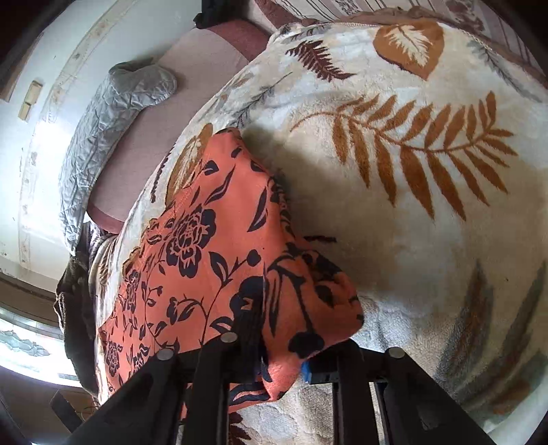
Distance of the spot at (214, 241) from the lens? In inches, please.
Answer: Around 6.6 inches.
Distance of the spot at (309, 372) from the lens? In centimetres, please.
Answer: Around 7.1 centimetres.
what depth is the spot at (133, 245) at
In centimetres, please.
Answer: Around 38.2 centimetres.
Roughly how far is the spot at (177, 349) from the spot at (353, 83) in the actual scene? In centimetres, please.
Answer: Around 31.5 centimetres.
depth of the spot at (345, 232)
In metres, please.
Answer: Around 0.126 metres.
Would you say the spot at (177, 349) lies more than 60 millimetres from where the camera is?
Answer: Yes.
